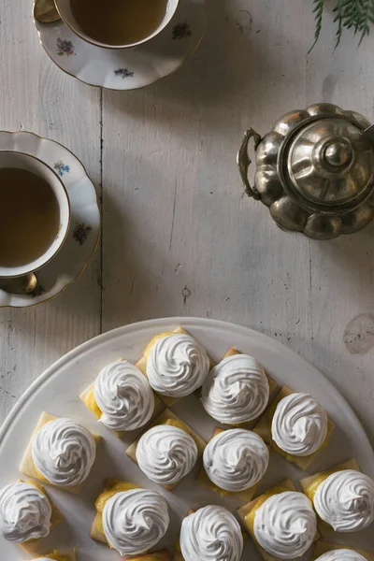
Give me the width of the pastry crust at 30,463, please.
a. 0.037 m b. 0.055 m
b. 0.055 m
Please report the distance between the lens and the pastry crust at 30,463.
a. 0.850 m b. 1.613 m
a. 0.850 m
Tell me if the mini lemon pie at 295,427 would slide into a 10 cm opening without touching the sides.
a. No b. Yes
b. Yes
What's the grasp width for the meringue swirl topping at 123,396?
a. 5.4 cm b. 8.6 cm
a. 5.4 cm
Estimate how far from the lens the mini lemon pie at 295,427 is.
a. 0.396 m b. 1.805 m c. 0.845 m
c. 0.845 m
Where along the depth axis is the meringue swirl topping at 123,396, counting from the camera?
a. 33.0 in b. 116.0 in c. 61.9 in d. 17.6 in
a. 33.0 in
